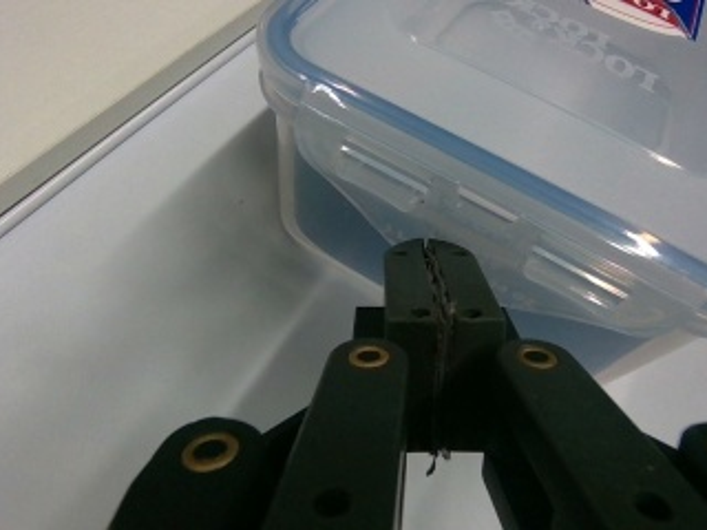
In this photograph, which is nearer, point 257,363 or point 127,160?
point 257,363

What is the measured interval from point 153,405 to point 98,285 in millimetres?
40

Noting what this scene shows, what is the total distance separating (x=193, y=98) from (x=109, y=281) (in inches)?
3.16

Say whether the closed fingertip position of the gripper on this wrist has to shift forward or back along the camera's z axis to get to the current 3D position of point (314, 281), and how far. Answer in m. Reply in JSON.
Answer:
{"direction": "forward", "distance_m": 0.035}

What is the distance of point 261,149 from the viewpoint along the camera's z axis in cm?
17.4

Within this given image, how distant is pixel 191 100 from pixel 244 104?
0.019 metres

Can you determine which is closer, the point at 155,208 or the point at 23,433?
the point at 23,433

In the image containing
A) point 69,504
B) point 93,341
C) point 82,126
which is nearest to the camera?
point 69,504

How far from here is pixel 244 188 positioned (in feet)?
0.536

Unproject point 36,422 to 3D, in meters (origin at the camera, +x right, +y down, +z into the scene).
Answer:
(-0.076, 0.038, 0.119)

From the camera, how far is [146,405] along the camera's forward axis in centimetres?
12.4

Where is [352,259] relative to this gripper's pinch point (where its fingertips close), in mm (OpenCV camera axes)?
(-16, -9, 35)

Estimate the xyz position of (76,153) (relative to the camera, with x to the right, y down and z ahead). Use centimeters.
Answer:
(-8.7, -3.5, 15.4)

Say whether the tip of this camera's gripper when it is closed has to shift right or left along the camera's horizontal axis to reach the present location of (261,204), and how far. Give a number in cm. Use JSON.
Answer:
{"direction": "left", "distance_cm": 4.6}

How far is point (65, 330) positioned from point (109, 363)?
0.053 feet

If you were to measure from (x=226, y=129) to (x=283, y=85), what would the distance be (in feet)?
0.280

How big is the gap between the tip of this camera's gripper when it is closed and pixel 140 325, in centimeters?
7.8

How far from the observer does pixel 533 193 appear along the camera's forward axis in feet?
0.290

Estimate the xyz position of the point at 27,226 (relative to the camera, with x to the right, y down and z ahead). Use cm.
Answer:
(-9.7, -1.2, 14.7)

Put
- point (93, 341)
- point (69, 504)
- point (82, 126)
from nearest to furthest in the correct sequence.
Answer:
point (69, 504)
point (93, 341)
point (82, 126)

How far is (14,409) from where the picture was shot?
0.120 metres

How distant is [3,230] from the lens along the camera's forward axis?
144 mm

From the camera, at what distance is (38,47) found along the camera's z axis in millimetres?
168

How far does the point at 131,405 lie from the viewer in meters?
0.124

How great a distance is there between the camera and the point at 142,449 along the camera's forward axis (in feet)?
0.389

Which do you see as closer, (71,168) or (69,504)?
(69,504)
